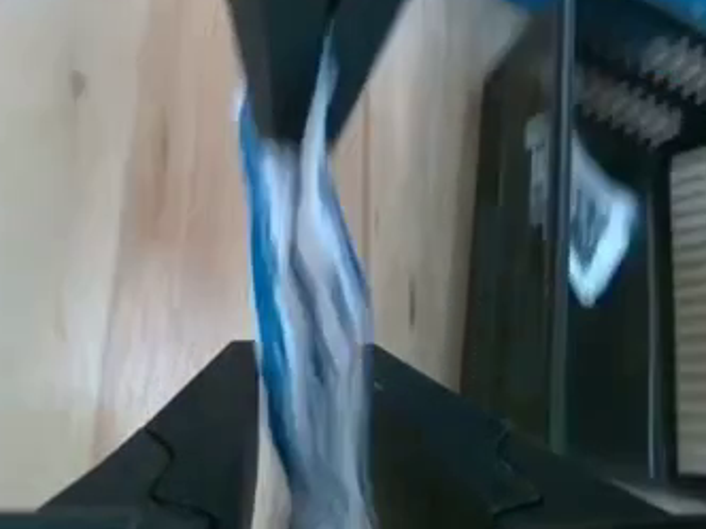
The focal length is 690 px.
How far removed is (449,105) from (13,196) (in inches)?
5.98

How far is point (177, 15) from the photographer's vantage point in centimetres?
20.2

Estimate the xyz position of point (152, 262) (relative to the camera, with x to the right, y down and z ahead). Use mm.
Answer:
(-54, -1, 179)

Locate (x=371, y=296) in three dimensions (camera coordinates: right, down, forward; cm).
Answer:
(0.4, 0.9, 21.0)

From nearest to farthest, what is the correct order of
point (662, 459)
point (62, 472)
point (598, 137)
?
point (62, 472) < point (662, 459) < point (598, 137)

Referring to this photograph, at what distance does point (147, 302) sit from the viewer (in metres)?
0.175

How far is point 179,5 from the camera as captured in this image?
204 millimetres

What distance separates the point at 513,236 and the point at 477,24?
0.102 metres

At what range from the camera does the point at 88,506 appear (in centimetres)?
5.6

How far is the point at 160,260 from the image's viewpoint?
0.180 metres

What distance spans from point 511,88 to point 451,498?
184 mm

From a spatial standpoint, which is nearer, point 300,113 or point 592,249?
point 300,113

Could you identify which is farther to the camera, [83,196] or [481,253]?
[481,253]

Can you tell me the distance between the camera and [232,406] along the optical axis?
0.081 meters

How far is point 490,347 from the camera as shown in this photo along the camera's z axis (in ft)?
0.678

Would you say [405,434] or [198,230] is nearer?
[405,434]

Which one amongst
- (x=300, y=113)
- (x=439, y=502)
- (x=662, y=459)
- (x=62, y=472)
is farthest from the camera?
(x=662, y=459)

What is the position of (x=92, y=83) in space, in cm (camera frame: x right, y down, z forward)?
(-7.2, -5.0, 18.3)

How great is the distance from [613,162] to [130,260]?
191 mm

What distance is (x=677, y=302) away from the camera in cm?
26.7

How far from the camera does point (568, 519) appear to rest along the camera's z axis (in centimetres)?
6.0

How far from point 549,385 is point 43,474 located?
0.121m
